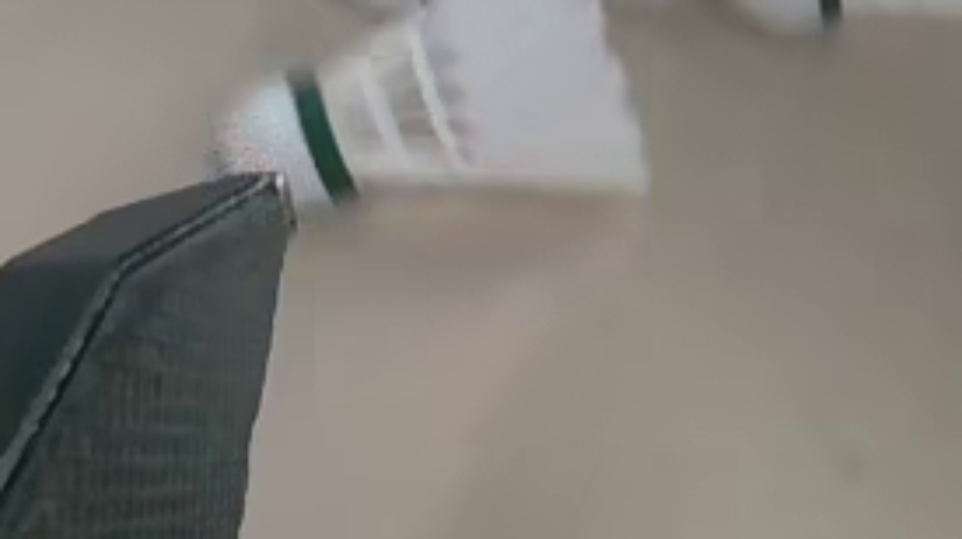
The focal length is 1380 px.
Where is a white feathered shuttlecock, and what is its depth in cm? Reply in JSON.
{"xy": [498, 89], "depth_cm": 26.5}
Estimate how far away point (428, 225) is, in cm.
27.5
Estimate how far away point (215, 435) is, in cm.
8.2
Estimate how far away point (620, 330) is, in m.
0.25
